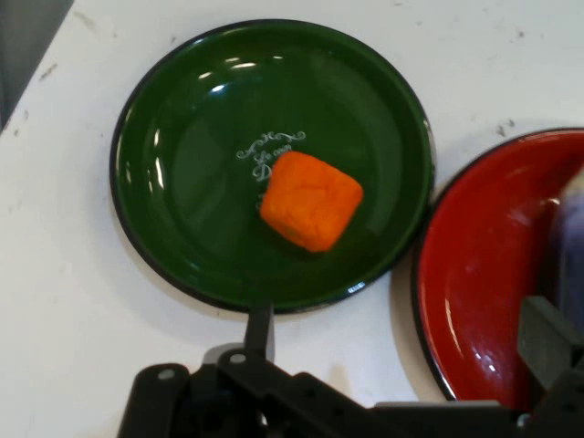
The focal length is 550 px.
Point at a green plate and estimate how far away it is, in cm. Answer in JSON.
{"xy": [250, 91], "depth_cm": 42.4}
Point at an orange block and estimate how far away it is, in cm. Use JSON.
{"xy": [311, 200], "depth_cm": 34.3}
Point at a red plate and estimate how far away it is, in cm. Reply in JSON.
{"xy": [484, 246], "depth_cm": 38.9}
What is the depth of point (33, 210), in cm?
39.7
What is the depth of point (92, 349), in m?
0.366
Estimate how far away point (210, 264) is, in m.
0.380
